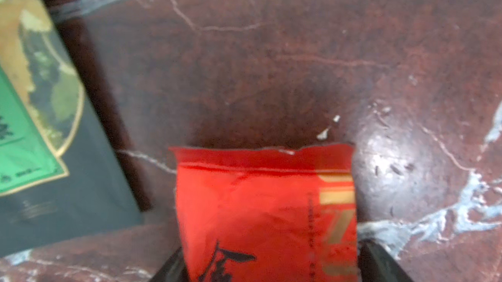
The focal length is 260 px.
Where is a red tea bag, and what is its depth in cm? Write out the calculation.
Location: (261, 255)
Edges: (183, 246), (356, 242)
Apparent size = sqrt((356 - 183)**2 + (246 - 242)**2) = 173 px
True size ~ 4.8 cm
Distance = focal length * true size / apparent size = 260 * 4.8 / 173 = 7.2 cm
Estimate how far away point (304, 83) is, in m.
0.081
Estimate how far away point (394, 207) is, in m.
0.092
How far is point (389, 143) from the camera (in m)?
0.086
